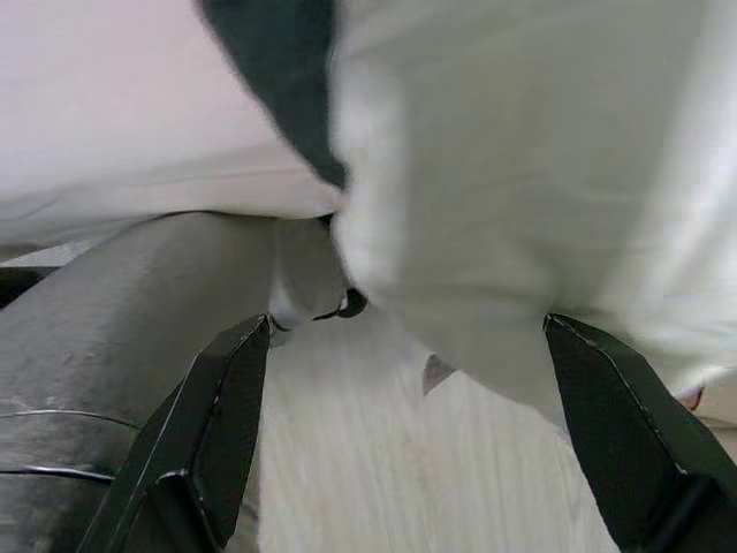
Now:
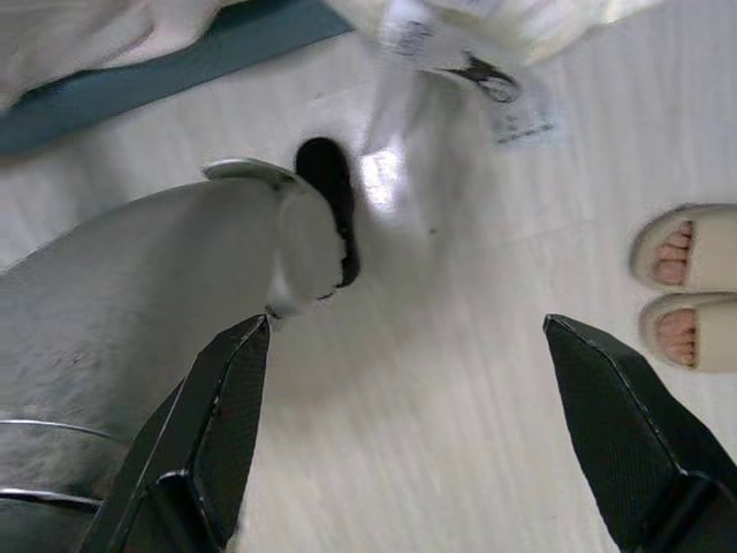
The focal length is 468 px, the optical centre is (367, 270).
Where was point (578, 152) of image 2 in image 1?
hidden
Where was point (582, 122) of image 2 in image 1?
hidden
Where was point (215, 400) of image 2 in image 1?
on the gripper
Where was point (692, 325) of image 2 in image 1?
hidden
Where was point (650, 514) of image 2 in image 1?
on the gripper
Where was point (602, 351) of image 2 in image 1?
on the gripper
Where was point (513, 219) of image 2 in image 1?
hidden
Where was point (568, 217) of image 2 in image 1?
hidden
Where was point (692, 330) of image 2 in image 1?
hidden
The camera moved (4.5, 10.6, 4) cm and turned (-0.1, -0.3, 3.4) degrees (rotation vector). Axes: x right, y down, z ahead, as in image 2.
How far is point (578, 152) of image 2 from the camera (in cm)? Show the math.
Same point in image 1: hidden, so can't triangulate
Estimated depth ≈ 57.5 cm
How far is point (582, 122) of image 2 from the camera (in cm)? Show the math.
Same point in image 1: hidden, so can't triangulate
Estimated depth ≈ 56.6 cm
